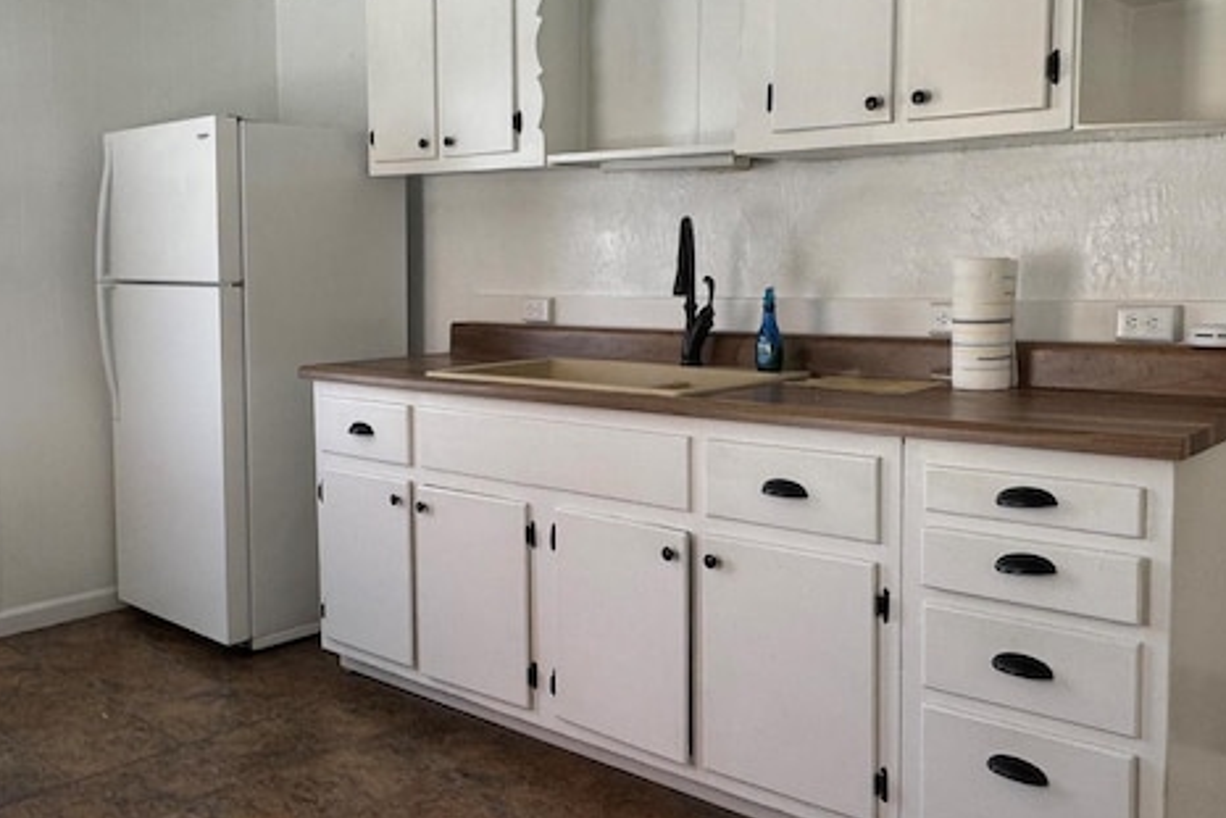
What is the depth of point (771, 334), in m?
2.990
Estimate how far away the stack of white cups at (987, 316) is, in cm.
252.0
